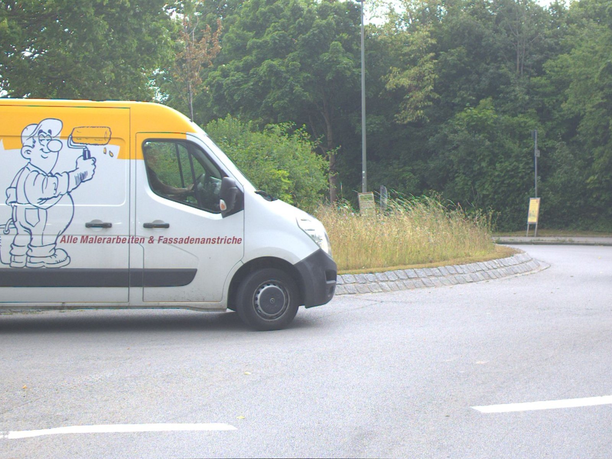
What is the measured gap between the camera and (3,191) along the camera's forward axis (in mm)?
13187

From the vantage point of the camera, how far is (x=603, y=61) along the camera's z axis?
41900mm

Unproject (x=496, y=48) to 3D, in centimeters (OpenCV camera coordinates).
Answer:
(676, -641, 4664)

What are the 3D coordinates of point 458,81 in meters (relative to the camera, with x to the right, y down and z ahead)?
(5.42, -5.26, 46.90)

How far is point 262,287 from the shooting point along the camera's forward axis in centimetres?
1370

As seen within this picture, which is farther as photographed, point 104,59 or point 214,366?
point 104,59

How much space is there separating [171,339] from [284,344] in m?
1.28

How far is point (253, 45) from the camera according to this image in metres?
50.4

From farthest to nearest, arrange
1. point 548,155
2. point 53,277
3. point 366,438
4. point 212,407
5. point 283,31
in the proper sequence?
point 283,31, point 548,155, point 53,277, point 212,407, point 366,438

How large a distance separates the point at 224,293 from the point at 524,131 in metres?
32.5

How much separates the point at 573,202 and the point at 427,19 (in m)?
10.2

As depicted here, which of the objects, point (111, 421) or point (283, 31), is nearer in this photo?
point (111, 421)

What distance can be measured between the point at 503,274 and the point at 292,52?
29.9m

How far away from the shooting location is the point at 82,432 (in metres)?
8.30

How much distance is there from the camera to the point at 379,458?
751cm

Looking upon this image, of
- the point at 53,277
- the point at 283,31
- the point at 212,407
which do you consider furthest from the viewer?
the point at 283,31

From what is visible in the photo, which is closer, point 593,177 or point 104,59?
point 104,59

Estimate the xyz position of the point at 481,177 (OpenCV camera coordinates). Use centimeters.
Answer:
(595, -175, 4455)

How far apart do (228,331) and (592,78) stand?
99.1 feet

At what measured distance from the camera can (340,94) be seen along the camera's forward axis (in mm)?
48457

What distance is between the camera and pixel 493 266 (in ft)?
66.8

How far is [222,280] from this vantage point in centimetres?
1397

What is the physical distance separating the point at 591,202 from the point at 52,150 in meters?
31.5
